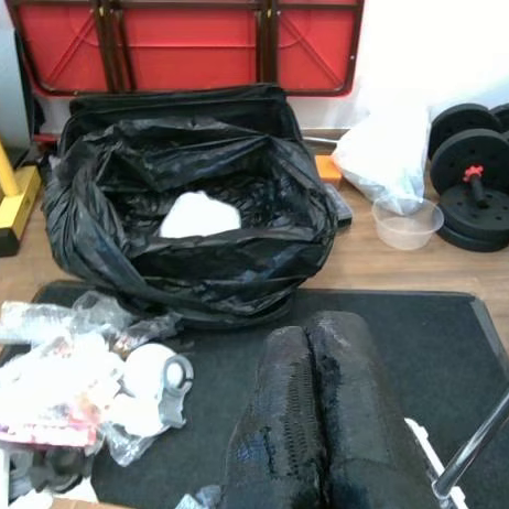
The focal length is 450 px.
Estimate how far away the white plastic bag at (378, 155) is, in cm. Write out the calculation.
Actual span ≈ 23.5 cm
Opposite edges: (334, 152), (425, 160)
Span in pixels = √((425 - 334)² + (160 - 152)²) = 91 px
Distance = focal length · actual span / span in pixels = 450 · 23.5 / 91 = 116.2 cm
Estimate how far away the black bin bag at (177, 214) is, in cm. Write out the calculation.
Actual span ≈ 50.0 cm
Opposite edges: (49, 179), (326, 255)
Span in pixels = √((326 - 49)² + (255 - 179)²) = 287 px
Distance = focal length · actual span / span in pixels = 450 · 50.0 / 287 = 78.4 cm
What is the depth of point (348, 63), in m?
1.16
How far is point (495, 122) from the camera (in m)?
1.19
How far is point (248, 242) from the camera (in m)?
0.74
